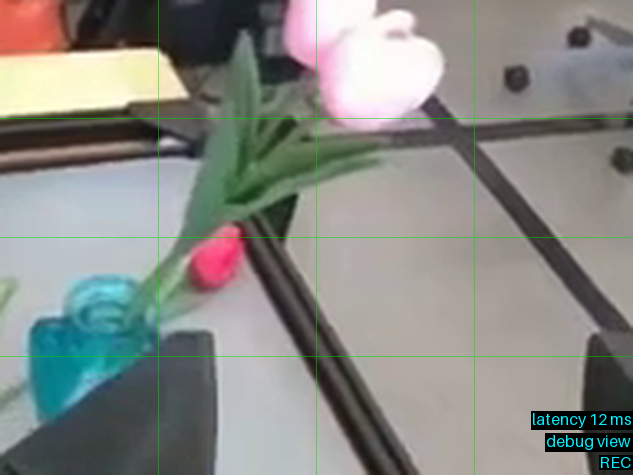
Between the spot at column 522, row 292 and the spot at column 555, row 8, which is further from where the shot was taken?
Of the pair the spot at column 555, row 8 and the spot at column 522, row 292, the one farther out is the spot at column 555, row 8.
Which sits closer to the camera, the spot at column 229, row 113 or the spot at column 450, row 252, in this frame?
In the depth comparison of the spot at column 229, row 113 and the spot at column 450, row 252, the closer one is the spot at column 229, row 113.
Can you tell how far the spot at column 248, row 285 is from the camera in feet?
The image puts the spot at column 248, row 285 at a depth of 2.4 feet.
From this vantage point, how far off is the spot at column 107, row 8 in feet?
The spot at column 107, row 8 has a depth from the camera of 7.2 feet.
